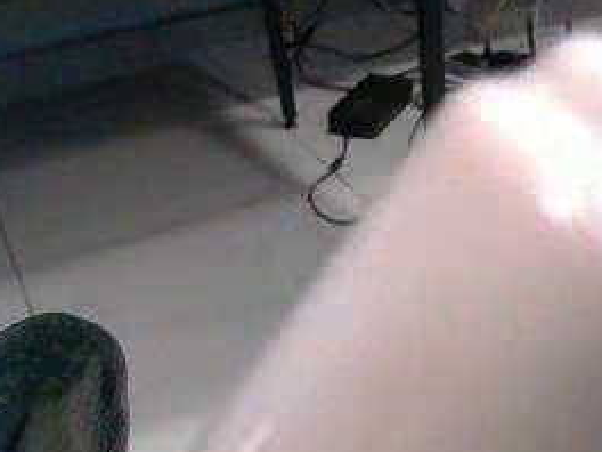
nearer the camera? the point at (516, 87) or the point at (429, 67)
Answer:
the point at (516, 87)
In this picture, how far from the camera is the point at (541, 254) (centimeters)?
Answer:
about 5.8 cm
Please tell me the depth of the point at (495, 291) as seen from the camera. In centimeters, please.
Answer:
about 5.8 cm
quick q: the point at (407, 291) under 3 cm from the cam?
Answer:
no
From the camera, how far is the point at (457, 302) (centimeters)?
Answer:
about 6.0 cm
